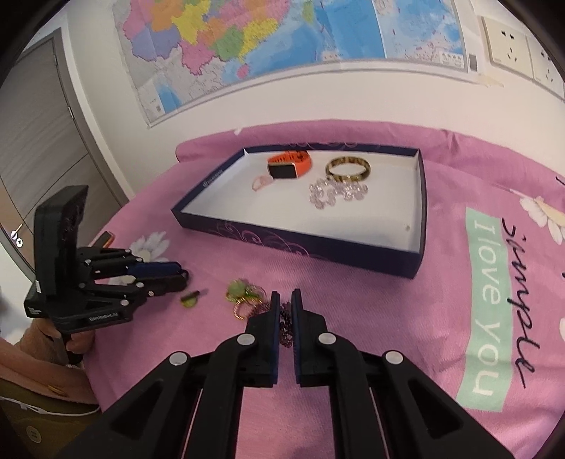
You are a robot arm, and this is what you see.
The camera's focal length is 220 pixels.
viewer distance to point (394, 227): 8 inches
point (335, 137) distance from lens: 13 inches
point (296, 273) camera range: 7 inches
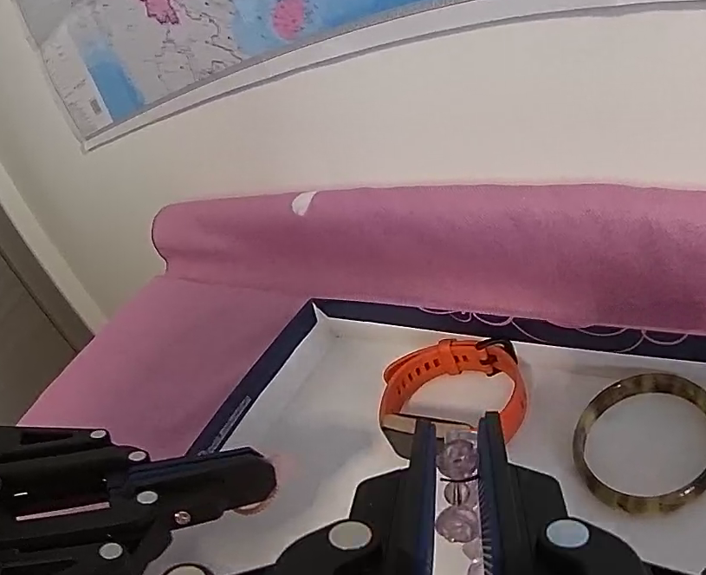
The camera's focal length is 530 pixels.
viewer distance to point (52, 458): 7 inches
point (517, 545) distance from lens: 3 inches
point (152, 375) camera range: 16 inches
